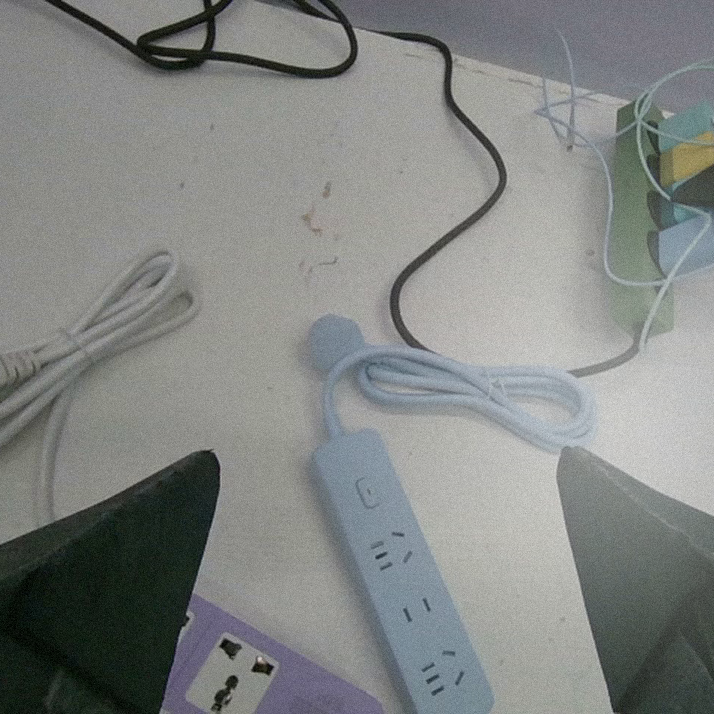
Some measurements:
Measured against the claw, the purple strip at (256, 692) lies left.
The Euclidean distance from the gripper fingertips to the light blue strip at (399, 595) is 203 mm.
